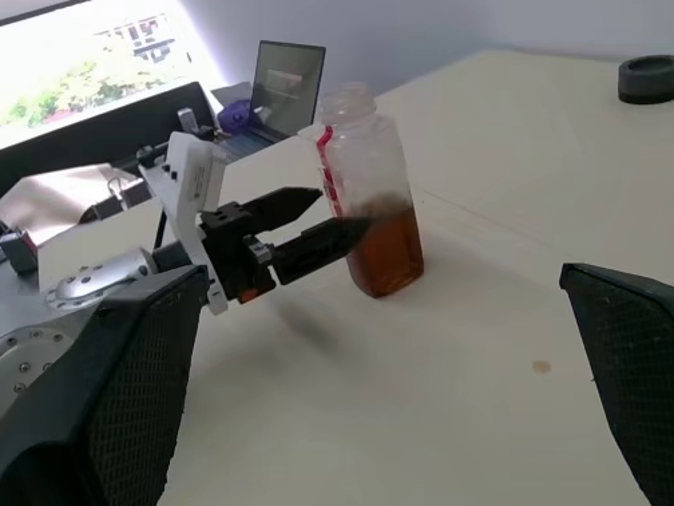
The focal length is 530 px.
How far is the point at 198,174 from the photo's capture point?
1.046 ft

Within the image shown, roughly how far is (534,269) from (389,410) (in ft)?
0.52

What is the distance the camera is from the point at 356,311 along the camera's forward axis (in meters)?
0.41

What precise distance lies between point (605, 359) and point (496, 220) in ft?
1.27

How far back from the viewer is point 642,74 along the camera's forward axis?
0.57 m

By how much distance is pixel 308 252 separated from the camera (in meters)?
0.37

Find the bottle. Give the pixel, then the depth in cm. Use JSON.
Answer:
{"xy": [372, 212], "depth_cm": 38.3}

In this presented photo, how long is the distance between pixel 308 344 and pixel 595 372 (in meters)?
0.31

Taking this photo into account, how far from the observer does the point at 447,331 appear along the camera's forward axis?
366 millimetres

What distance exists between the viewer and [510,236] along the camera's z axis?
44.0 cm

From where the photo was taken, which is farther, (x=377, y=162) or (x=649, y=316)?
(x=377, y=162)

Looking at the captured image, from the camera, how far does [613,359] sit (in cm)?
8.7

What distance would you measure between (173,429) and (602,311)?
0.07 metres

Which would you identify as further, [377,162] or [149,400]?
[377,162]

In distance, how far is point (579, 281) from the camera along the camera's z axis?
0.317 feet

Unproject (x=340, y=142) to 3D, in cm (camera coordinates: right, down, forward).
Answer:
(0.2, -7.6, 36.0)

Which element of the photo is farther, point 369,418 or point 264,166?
point 264,166

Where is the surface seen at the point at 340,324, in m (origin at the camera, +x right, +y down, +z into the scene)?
(0.002, 0.053, 0.397)
